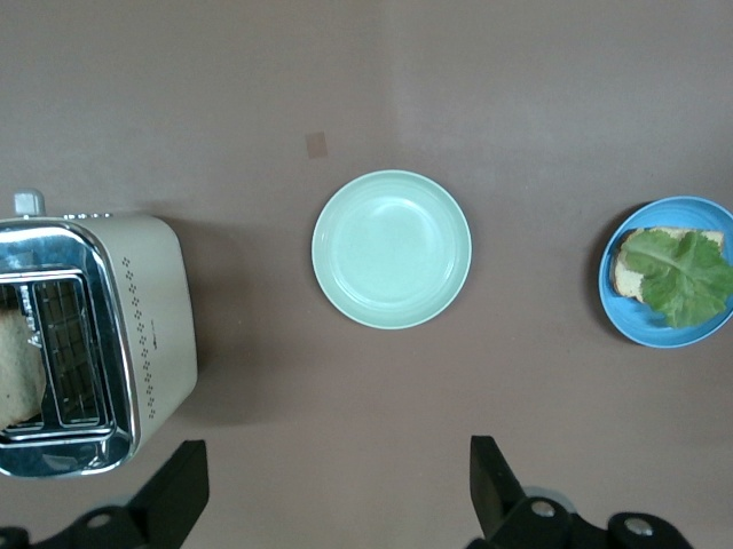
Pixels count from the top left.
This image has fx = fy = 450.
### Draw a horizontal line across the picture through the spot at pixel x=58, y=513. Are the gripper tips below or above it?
In the picture, the gripper tips are above the spot at pixel x=58, y=513.

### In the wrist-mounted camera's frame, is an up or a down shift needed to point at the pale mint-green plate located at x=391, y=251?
Head up to aim at the pale mint-green plate.

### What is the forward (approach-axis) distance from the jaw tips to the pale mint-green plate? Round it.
Still 16 inches.

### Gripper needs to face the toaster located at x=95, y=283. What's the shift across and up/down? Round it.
Move 9 inches to the left and 2 inches up.

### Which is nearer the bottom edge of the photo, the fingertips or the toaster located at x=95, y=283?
The fingertips are closer to the bottom edge than the toaster located at x=95, y=283.

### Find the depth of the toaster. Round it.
I'd estimate 15 inches.

